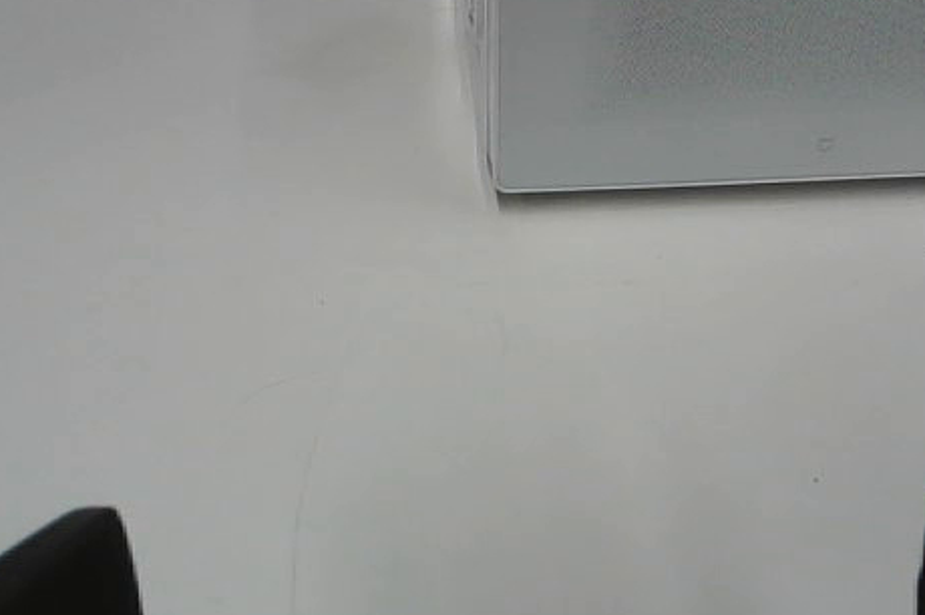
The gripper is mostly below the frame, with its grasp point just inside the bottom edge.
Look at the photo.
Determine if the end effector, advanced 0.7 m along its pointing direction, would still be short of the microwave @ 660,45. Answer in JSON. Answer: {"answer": false}
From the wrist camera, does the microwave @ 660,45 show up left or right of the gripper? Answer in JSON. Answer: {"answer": "right"}
